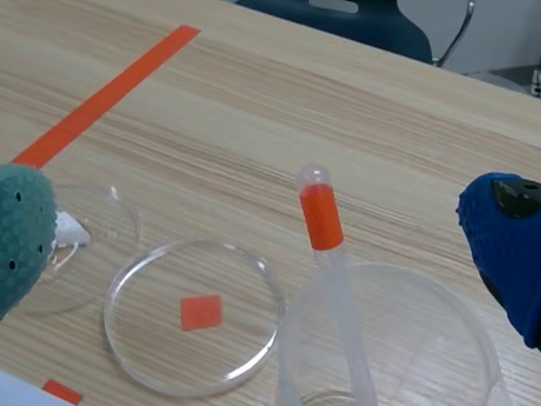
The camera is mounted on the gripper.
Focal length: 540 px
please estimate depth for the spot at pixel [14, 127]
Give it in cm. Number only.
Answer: 38.0
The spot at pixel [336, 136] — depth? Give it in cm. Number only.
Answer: 40.9
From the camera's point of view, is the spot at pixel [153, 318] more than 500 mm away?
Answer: no
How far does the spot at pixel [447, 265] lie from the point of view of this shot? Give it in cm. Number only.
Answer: 33.3
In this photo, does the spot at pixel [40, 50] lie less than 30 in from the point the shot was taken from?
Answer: yes
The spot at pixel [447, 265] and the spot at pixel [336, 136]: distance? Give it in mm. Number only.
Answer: 133
